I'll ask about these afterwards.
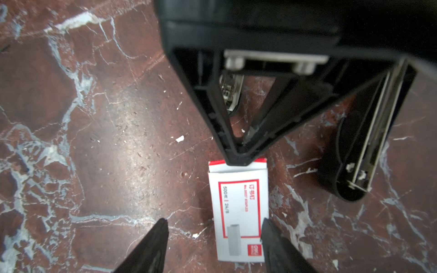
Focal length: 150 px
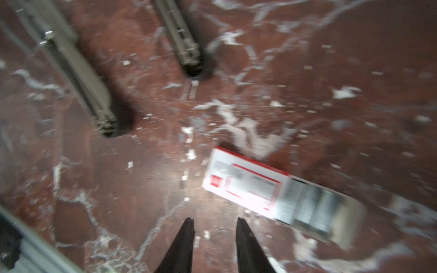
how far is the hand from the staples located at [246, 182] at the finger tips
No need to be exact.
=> 55 millimeters
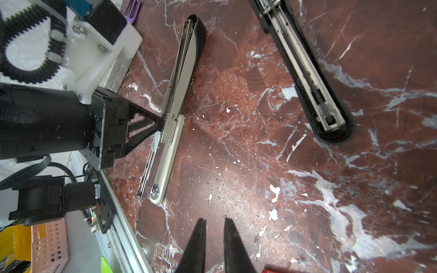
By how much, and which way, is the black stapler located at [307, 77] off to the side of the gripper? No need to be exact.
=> right by 84 millimeters
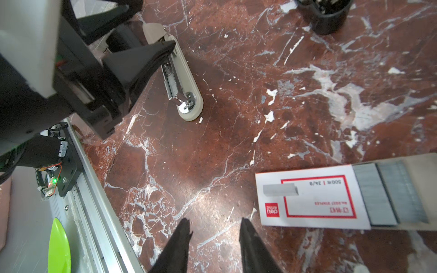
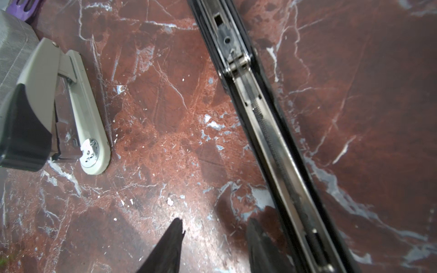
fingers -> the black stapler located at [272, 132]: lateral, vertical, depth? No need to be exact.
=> right by 35 millimeters / up by 51 millimeters / forward by 17 millimeters
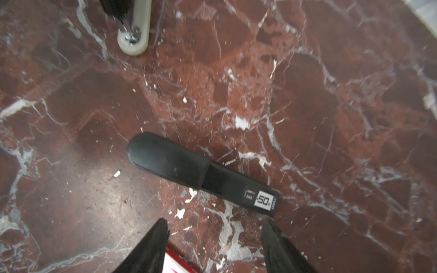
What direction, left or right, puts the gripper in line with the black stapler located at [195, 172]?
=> left
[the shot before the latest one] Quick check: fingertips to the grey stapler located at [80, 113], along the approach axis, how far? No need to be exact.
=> 101 millimeters
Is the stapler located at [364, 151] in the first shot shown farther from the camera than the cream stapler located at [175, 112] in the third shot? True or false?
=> false
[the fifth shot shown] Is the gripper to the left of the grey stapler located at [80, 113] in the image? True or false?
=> false
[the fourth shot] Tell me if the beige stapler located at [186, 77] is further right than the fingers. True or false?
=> false
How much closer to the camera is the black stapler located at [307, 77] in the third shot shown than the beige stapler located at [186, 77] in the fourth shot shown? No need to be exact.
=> 78 millimeters
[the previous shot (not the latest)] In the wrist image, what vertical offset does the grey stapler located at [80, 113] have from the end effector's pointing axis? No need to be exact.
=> up by 34 millimeters
